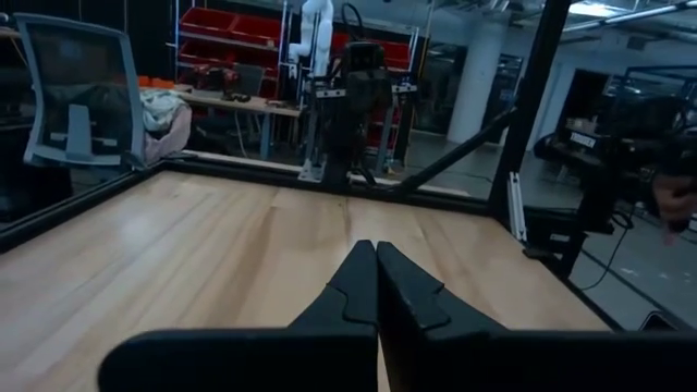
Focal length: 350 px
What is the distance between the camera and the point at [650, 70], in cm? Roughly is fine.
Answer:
458 cm.
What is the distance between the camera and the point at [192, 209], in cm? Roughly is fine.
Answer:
59 cm.
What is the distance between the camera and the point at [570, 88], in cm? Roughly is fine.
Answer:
501 cm.
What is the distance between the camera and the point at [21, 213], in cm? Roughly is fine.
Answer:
226 cm.
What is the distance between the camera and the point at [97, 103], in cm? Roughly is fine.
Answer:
185 cm.
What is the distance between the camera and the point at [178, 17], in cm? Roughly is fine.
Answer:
387 cm.
